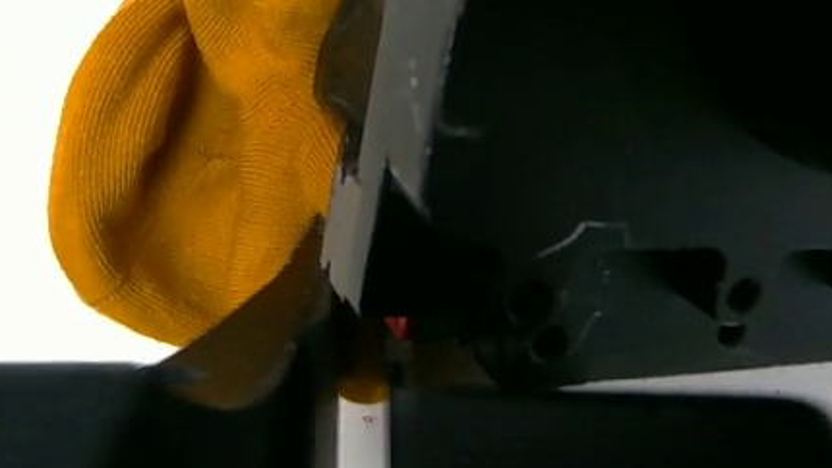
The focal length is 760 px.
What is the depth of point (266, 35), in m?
0.137
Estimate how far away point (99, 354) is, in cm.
16.5
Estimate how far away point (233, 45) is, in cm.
13.8
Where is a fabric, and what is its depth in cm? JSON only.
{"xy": [196, 144], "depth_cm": 15.3}
